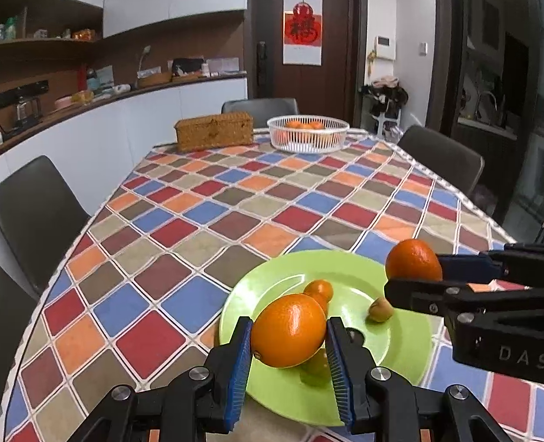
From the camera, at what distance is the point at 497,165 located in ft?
5.935

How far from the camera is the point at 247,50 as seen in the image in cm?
175.6

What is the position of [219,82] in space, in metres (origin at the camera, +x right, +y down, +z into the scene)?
(-0.367, -0.964, 1.653)

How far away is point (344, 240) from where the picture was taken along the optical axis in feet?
1.298

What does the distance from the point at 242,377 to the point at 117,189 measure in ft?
2.279

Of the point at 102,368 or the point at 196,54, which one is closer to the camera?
the point at 102,368

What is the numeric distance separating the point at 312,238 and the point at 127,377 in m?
0.312

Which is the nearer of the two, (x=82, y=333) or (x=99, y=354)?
(x=99, y=354)

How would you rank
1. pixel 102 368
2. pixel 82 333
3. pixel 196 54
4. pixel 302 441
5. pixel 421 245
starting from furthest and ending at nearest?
pixel 196 54, pixel 82 333, pixel 102 368, pixel 302 441, pixel 421 245

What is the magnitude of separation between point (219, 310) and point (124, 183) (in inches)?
21.59

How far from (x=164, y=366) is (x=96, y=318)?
0.132 metres

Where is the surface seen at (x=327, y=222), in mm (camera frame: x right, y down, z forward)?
(93, 1, 441)

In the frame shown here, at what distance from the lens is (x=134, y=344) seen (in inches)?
9.65

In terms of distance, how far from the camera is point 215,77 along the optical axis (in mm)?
1638

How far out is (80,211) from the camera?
878 millimetres

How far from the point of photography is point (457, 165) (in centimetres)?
59.0

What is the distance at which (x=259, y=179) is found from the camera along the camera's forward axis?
1.986 feet

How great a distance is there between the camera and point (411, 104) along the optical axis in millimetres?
1776

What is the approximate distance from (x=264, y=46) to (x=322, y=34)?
0.513m

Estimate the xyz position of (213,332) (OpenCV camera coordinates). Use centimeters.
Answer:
(-6.5, 11.7, 26.2)

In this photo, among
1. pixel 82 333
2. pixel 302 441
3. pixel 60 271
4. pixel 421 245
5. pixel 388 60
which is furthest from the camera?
pixel 388 60

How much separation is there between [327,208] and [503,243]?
37.4 cm
